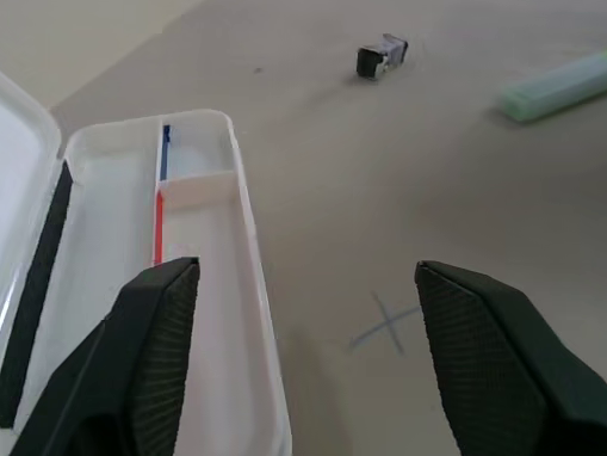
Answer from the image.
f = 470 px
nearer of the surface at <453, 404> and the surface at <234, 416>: surface at <453, 404>
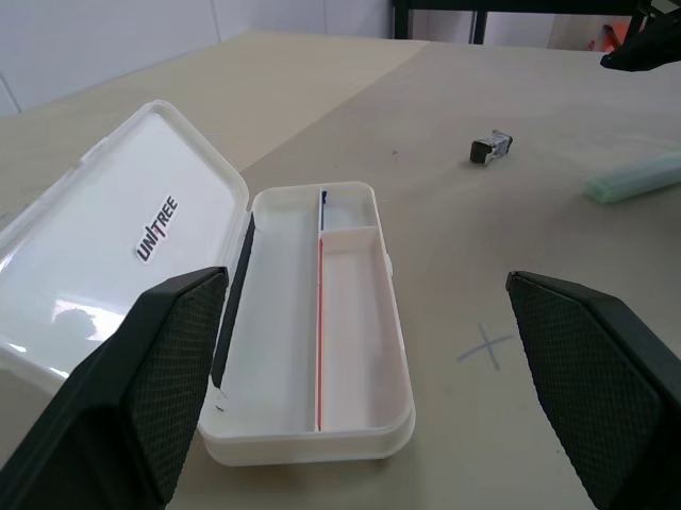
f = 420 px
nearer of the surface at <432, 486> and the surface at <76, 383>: surface at <76, 383>
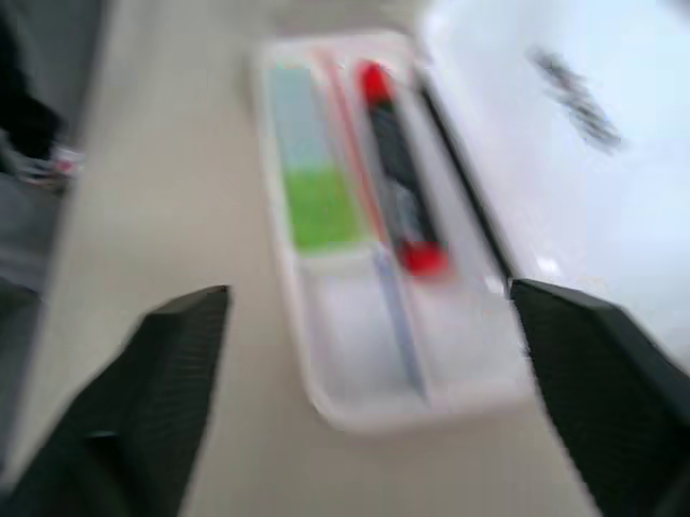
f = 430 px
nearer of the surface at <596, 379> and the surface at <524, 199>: surface at <596, 379>
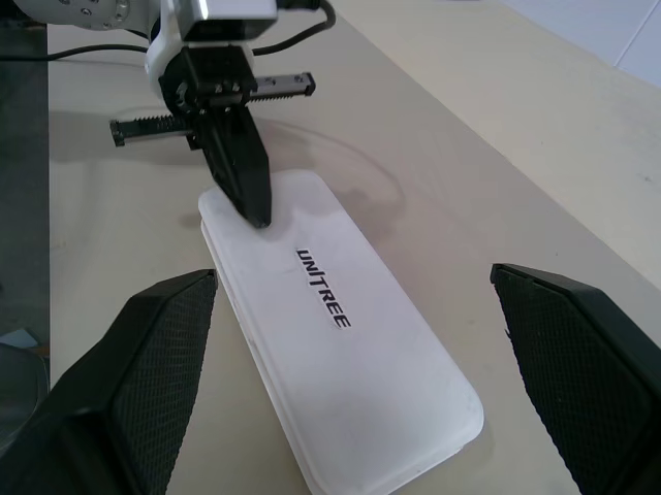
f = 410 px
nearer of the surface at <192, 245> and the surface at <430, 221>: surface at <192, 245>
